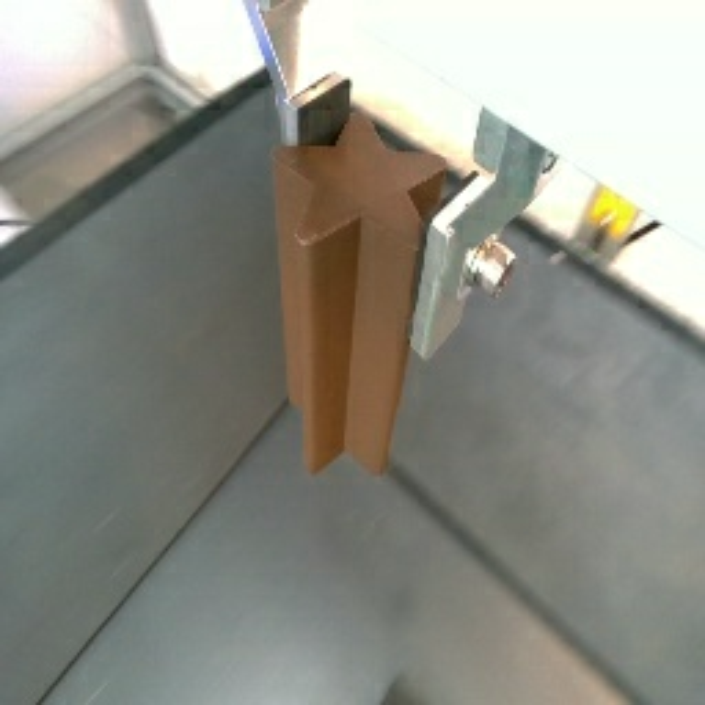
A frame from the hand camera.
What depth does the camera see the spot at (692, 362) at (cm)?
33.1 cm.
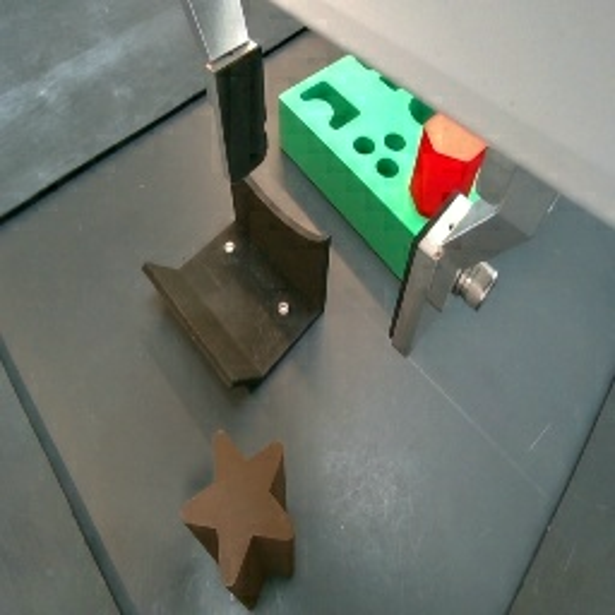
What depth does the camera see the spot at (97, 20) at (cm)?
42.8 cm.
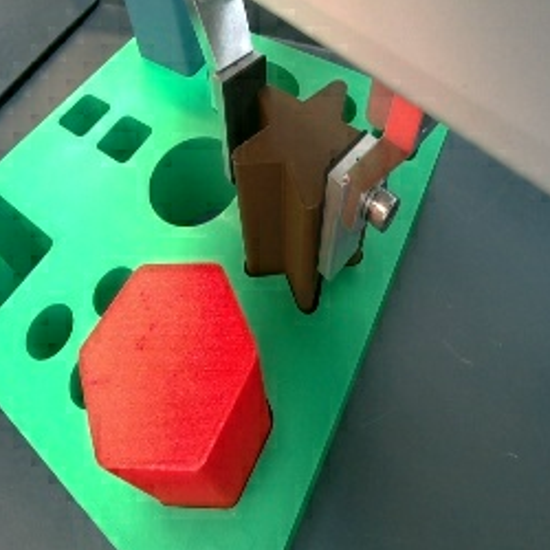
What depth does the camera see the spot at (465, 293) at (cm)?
21.0 cm.
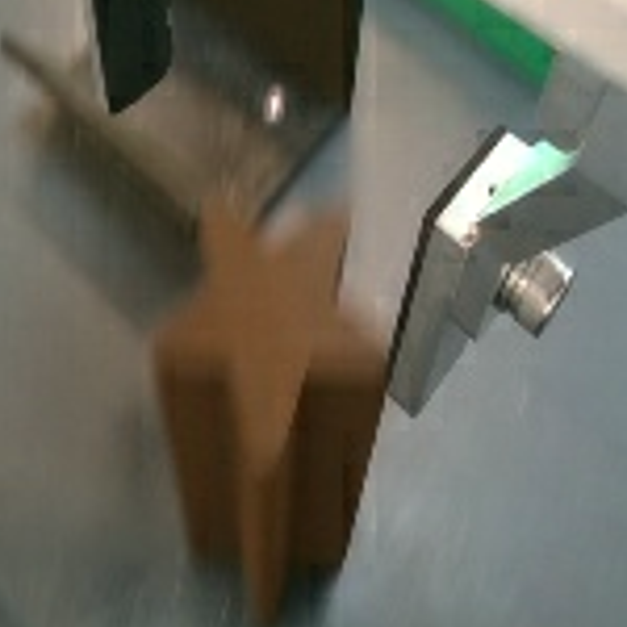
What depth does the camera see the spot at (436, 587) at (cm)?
22.4 cm.
